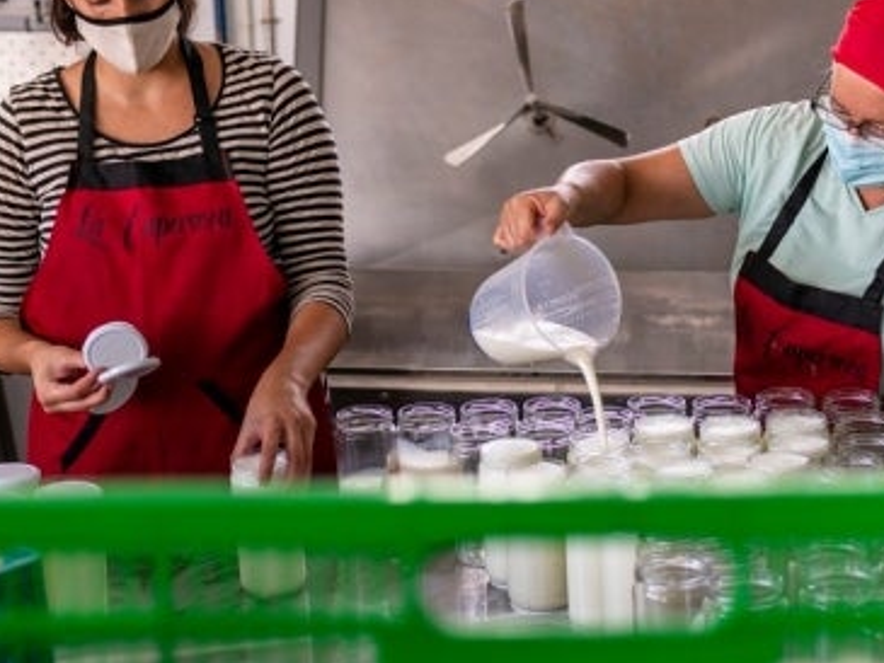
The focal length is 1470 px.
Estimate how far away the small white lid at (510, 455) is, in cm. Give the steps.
Endpoints: (479, 456), (542, 452)
Real span ≈ 7.0 cm
Apparent span = √((542 - 479)² + (456 - 452)²) = 63 px
Depth = focal length · real span / apparent span = 1470 · 7.0 / 63 = 163.3 cm
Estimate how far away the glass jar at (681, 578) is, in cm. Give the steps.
Endpoints: (636, 583), (726, 583)
Real span ≈ 7.7 cm
Apparent span = 726 - 636 = 90 px
Depth = focal length · real span / apparent span = 1470 · 7.7 / 90 = 125.8 cm
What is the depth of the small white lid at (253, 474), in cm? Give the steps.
Endpoints: (230, 474), (288, 466)
Real span ≈ 6.7 cm
Apparent span = √((288 - 230)² + (474 - 466)²) = 59 px
Depth = focal length · real span / apparent span = 1470 · 6.7 / 59 = 166.9 cm
